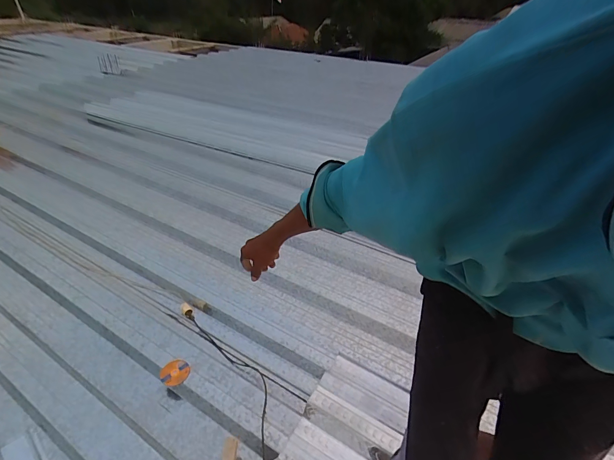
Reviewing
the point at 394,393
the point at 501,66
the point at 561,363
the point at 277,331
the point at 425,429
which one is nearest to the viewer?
the point at 501,66

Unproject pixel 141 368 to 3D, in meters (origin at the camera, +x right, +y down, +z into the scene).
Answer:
(-0.657, 0.550, 1.310)

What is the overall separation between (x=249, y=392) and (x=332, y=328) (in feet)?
1.443

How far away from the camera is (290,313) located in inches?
60.22

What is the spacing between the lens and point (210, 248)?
195.2cm

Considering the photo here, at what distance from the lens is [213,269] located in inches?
69.73

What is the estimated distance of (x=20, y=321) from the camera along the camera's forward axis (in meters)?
1.532

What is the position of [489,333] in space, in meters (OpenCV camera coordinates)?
(0.305, 0.173, 0.554)

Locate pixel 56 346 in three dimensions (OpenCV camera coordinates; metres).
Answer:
(-1.076, 0.499, 1.418)

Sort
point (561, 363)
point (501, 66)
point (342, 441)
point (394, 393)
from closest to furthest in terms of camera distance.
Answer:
point (501, 66) < point (561, 363) < point (342, 441) < point (394, 393)

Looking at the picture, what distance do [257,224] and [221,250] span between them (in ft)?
1.181

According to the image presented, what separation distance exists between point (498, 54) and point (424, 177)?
0.087 metres

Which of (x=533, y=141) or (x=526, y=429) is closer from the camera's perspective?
(x=533, y=141)

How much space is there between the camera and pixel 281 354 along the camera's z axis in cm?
135.1

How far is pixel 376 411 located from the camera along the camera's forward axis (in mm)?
1117

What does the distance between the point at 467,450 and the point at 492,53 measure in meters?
0.625

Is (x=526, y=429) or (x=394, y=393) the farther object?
(x=394, y=393)

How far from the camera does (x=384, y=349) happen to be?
1.425 metres

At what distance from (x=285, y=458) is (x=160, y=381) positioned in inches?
22.56

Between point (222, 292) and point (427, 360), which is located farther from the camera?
point (222, 292)

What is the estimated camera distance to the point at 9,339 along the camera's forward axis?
1.413 meters

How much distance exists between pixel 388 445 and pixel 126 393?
0.958 m

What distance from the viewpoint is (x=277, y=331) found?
4.670ft
